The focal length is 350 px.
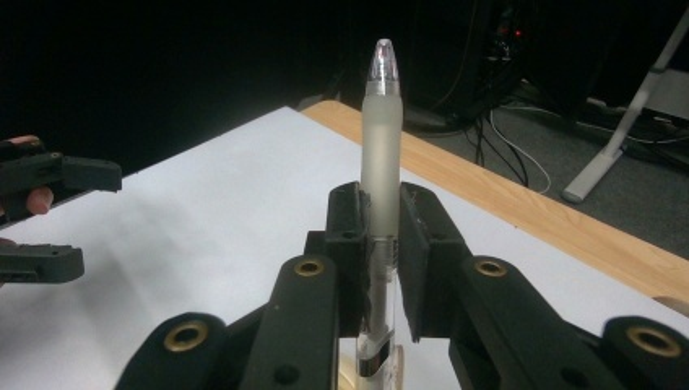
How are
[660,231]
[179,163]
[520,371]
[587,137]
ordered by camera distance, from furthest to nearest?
[587,137]
[660,231]
[179,163]
[520,371]

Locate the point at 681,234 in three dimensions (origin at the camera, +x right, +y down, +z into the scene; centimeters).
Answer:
(111.6, 13.3, 116.0)

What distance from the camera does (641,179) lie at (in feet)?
4.50

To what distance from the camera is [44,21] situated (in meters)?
0.54

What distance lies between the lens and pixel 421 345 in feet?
0.93

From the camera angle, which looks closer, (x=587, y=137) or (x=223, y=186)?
(x=223, y=186)

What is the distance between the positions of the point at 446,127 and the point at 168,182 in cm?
146.4

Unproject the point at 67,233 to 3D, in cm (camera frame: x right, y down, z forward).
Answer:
(-30.4, 4.2, 38.5)

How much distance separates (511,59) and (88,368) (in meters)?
1.89

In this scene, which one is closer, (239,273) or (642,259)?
(239,273)

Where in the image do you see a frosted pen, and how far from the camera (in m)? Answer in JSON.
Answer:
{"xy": [382, 147], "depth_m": 0.081}

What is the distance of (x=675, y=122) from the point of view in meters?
1.53

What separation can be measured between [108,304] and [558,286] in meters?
0.41

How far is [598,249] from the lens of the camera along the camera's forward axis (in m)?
0.38

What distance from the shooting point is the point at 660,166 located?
4.668 feet

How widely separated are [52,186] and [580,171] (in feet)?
5.27

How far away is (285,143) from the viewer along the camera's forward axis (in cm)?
50.8

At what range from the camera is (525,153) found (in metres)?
1.54
